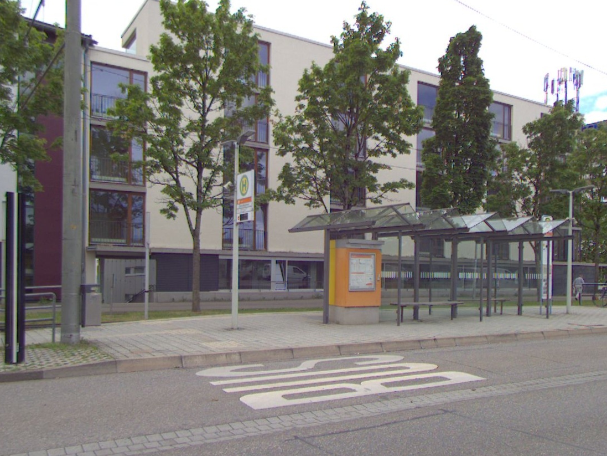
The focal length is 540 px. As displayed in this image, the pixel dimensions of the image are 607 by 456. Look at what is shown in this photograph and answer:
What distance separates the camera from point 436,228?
1415cm

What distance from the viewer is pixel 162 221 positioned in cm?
2557

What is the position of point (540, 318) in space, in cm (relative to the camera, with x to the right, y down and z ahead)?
(639, 236, 1474)

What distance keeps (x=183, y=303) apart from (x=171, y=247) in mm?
4115

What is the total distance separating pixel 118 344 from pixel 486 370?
599cm

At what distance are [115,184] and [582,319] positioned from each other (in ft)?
63.0

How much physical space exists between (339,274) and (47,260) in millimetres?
15076

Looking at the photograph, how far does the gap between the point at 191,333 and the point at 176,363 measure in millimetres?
2336

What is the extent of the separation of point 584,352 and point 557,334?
2390 mm

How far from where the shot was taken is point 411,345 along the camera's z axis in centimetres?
1067

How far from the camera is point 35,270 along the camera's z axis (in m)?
22.3

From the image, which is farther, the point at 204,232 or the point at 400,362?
the point at 204,232

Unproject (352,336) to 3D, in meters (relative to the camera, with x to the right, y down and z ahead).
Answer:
(0.93, 2.00, 10.36)

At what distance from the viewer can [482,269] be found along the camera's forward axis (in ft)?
54.1

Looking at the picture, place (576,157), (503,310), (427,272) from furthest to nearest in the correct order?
(576,157) > (503,310) > (427,272)

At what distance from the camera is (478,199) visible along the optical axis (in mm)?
30777

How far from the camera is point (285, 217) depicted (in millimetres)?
29274

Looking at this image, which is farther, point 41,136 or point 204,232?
point 204,232

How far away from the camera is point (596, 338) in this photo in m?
12.4

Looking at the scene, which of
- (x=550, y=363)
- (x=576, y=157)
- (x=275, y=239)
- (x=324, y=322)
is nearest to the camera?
(x=550, y=363)

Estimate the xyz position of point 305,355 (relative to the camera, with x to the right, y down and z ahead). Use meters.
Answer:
(0.03, 2.08, 9.12)

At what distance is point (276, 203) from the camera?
95.1 feet
